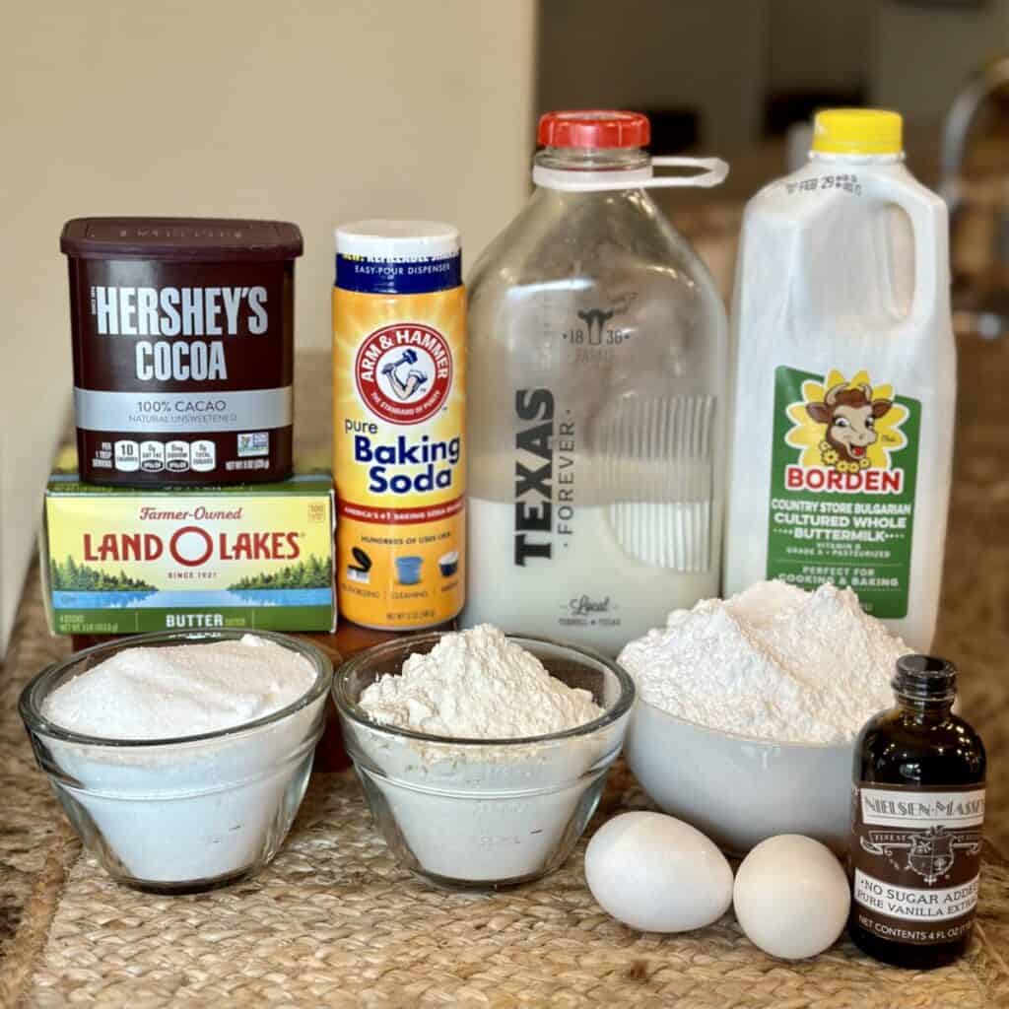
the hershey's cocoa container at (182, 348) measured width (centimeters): 9.7
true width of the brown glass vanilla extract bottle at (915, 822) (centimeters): 5.1
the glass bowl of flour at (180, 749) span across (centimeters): 11.6
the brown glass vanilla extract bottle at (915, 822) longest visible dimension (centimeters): 12.2
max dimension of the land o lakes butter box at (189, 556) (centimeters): 12.9
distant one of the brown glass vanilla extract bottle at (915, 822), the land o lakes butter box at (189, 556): land o lakes butter box
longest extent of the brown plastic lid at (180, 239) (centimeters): 10.7
